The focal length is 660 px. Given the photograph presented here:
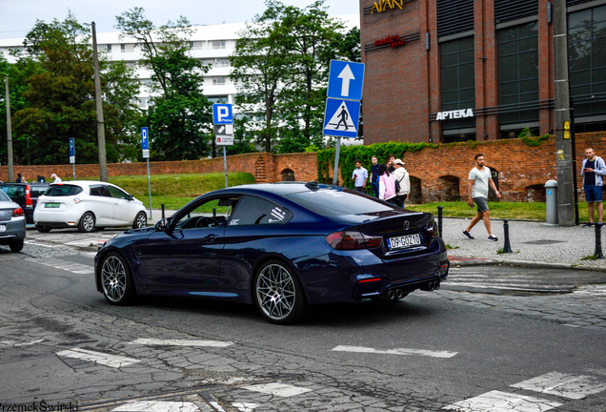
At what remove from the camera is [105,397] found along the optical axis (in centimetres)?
438

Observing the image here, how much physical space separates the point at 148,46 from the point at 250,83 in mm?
12991

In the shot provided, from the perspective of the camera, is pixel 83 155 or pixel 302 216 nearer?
pixel 302 216

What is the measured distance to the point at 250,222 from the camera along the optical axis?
6992mm

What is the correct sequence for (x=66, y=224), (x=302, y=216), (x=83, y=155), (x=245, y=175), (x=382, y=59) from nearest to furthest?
(x=302, y=216) → (x=66, y=224) → (x=382, y=59) → (x=245, y=175) → (x=83, y=155)

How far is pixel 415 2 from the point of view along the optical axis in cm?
3731

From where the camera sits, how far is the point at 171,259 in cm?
759

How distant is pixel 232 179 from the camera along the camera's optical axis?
160 ft

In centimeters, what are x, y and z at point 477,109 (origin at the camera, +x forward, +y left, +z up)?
(3419, -900, 498)

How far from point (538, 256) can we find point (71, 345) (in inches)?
325

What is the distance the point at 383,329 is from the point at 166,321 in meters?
2.37

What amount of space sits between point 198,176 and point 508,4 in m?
26.3

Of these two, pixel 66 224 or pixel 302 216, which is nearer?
pixel 302 216

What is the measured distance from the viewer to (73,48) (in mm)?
62562

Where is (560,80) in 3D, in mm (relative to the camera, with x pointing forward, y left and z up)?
(15703, -6093, 2962)

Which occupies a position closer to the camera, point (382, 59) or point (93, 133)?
point (382, 59)

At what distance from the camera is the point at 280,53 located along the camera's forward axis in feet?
179

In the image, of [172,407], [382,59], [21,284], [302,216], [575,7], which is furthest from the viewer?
[382,59]

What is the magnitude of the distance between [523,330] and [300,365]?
2.24 meters

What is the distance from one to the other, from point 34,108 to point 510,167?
42200 millimetres

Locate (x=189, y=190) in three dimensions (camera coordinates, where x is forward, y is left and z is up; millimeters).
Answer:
(48688, 8346, 1152)

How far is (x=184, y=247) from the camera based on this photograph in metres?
7.44

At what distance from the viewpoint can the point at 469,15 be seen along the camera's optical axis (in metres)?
34.4
